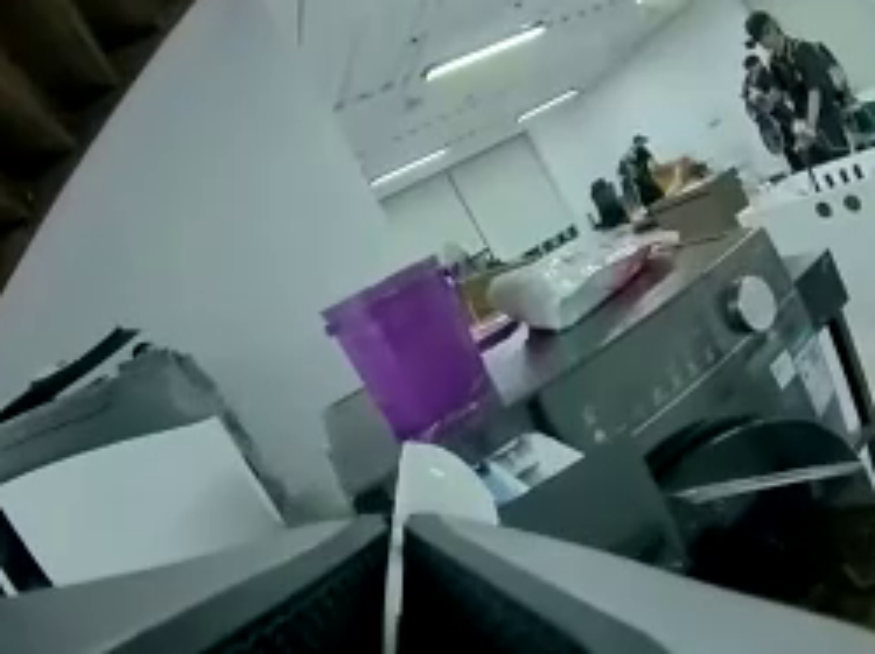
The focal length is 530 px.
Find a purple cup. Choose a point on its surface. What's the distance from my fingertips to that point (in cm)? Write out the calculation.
Where the fingertips would meet: pixel (377, 508), depth ≈ 10.7 cm
Purple cup: pixel (407, 344), depth ≈ 57.7 cm
Ahead = object depth - fingertip depth = 57.7 - 10.7 = 47.0 cm
Right of the fingertips ≈ 0.4 cm
Down from the fingertips ≈ 4.0 cm
Total distance = √(ahead² + right² + down²) = √(47.0² + 0.4² + 4.0²) = 47.2 cm
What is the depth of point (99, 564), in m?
0.487
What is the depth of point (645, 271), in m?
0.710
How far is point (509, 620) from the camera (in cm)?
7.2
